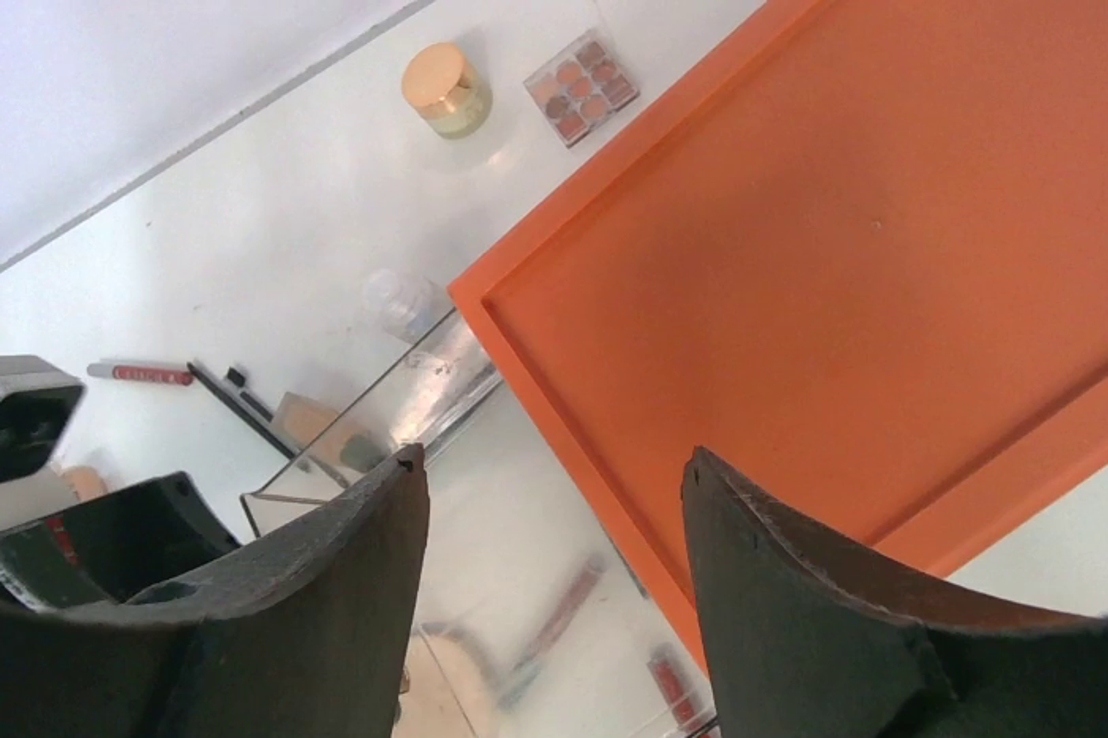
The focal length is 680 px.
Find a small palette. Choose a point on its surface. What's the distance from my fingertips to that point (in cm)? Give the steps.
Where the fingertips would meet: pixel (555, 457), depth ≈ 14.9 cm
Small palette: pixel (582, 87), depth ≈ 50.1 cm
Forward = object depth - fingertip depth = 50.1 - 14.9 = 35.2 cm
Right of the fingertips ≈ 1.6 cm
Down from the fingertips ≈ -23.2 cm
Straight-line distance = √(forward² + right² + down²) = √(35.2² + 1.6² + (-23.2)²) = 42.2 cm
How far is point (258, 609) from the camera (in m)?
0.066
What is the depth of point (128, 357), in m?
0.637
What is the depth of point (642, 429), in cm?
20.2
